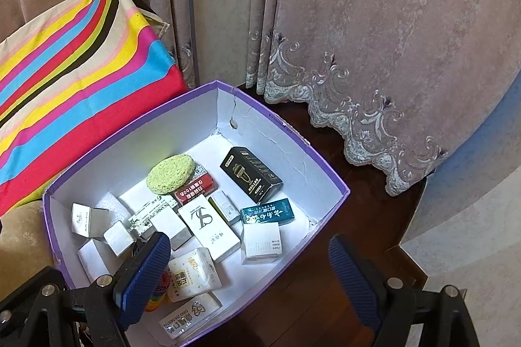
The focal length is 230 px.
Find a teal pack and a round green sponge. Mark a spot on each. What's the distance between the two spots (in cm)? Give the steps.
Teal pack: pixel (267, 213), depth ~ 30.5 cm
Round green sponge: pixel (170, 176), depth ~ 30.5 cm
Difference in the image plane ~ 14.5 cm
Depth difference = 30.5 - 30.5 = 0.0 cm
Distance = sqrt(difference in the image plane**2 + depth difference**2) = sqrt(14.5**2 + 0.0**2) = 14.5 cm
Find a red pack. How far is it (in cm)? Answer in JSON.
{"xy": [195, 191], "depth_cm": 31.2}
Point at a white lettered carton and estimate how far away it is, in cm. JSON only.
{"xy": [208, 227], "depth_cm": 28.0}
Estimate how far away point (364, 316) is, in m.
0.064
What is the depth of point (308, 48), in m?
0.803
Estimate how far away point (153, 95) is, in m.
0.304
